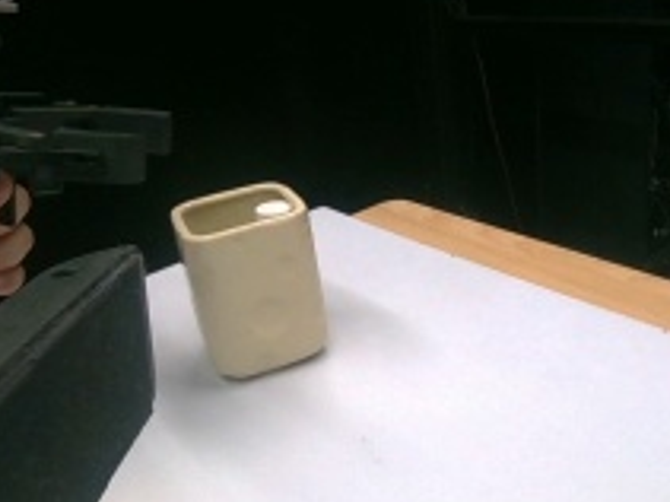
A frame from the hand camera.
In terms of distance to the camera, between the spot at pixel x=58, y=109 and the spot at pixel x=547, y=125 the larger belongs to the spot at pixel x=547, y=125.
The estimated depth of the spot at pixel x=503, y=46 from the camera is 158.0 centimeters.
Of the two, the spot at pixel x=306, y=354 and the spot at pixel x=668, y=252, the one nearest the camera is the spot at pixel x=306, y=354.
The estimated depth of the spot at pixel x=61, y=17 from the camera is 110.9 centimeters.
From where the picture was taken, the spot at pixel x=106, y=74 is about 116.2 centimeters away.
